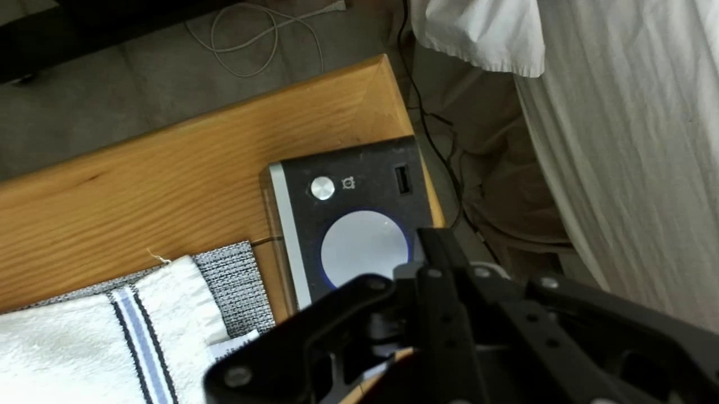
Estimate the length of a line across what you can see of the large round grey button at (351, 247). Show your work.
True span ≈ 3.9 cm
Edge pixels: (320, 253), (405, 238)
Span in pixels = √((405 − 320)² + (253 − 238)²) = 86 px
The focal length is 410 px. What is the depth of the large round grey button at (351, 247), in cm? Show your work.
Distance = focal length × true span / span in pixels = 410 × 3.9 / 86 = 18.6 cm
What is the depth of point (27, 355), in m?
0.225
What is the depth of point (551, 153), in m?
0.551
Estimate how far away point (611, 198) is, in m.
0.477
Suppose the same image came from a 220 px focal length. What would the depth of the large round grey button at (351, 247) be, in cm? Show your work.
Distance = focal length × true span / span in pixels = 220 × 3.9 / 86 = 10.0 cm
